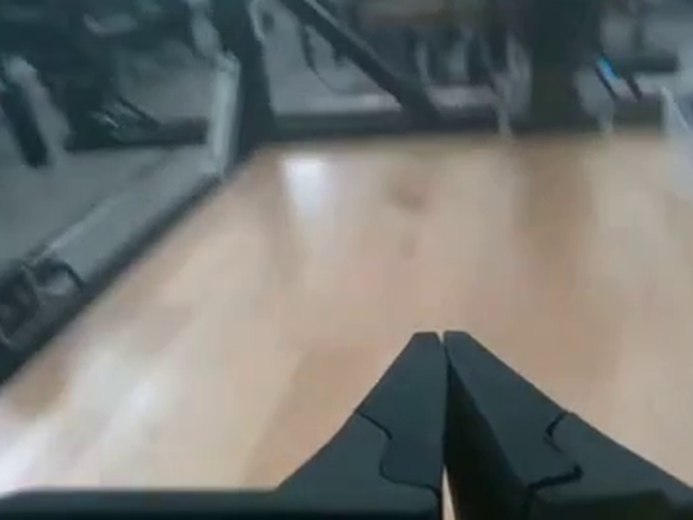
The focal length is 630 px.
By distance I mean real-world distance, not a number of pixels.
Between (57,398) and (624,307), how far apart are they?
346 mm

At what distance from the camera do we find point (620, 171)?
1.861 feet

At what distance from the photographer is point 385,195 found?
0.592 m

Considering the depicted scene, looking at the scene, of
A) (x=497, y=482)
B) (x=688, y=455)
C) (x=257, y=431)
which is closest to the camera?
(x=497, y=482)

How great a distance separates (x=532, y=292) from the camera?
41.1cm

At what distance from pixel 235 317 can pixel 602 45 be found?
499 millimetres

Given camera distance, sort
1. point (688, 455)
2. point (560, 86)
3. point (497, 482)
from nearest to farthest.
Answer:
point (497, 482)
point (688, 455)
point (560, 86)

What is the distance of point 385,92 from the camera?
80.5cm

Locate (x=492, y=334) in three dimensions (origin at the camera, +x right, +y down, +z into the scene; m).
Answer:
(0.088, 0.045, 0.376)

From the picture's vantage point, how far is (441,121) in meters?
0.728

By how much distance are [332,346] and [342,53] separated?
1.427ft

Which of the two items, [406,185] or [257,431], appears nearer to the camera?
[257,431]

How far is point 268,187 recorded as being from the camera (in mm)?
656

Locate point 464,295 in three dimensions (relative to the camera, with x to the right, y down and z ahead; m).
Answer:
(0.079, 0.024, 0.418)

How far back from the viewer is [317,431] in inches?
12.78

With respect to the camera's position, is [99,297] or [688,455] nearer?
[688,455]

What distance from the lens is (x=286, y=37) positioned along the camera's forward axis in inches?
28.70

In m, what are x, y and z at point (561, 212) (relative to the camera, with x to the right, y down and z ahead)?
(0.175, -0.039, 0.507)

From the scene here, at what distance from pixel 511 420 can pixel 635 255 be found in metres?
0.408

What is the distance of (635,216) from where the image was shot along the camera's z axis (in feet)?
1.592

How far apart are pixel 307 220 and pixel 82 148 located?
444 millimetres
